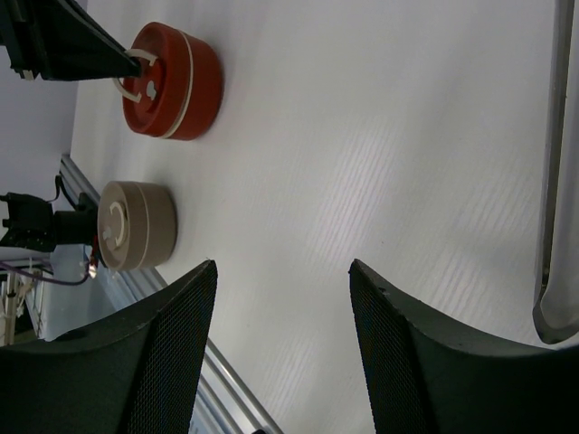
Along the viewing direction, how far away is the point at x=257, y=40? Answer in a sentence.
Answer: From the viewpoint of this photo, the point at x=257, y=40 is 340 millimetres away.
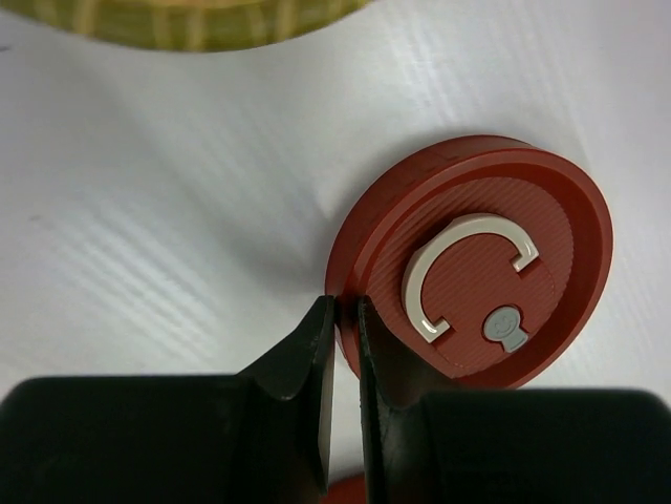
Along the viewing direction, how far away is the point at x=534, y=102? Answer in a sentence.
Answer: From the viewpoint of this photo, the point at x=534, y=102 is 143 millimetres away.
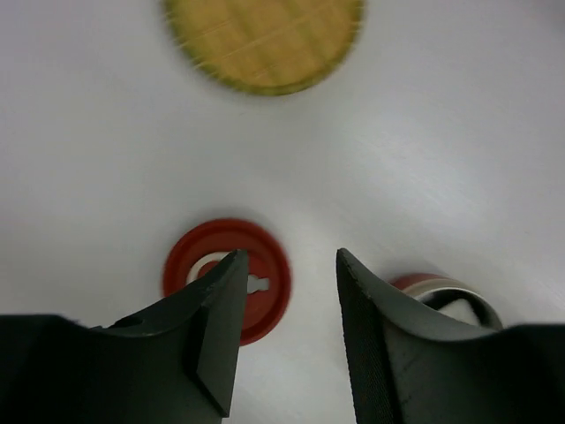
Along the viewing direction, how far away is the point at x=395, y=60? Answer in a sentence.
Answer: From the viewpoint of this photo, the point at x=395, y=60 is 328 millimetres away.
